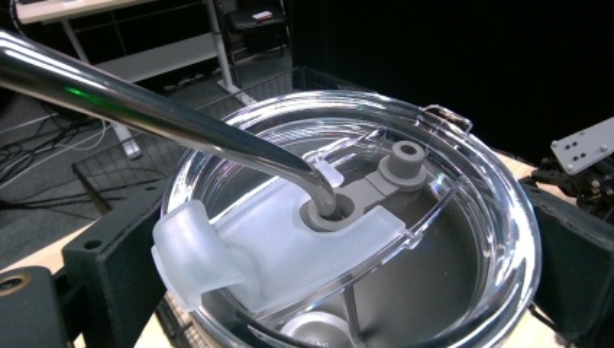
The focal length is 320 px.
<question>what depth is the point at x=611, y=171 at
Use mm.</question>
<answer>About 340 millimetres</answer>
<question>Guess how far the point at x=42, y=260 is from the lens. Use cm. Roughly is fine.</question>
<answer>About 43 centimetres</answer>
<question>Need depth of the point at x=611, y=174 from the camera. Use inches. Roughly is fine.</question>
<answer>About 13 inches</answer>
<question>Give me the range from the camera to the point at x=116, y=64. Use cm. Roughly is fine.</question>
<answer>About 179 centimetres</answer>
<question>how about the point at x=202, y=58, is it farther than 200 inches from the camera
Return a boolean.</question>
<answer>False</answer>
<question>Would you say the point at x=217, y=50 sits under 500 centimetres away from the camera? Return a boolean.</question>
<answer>True</answer>
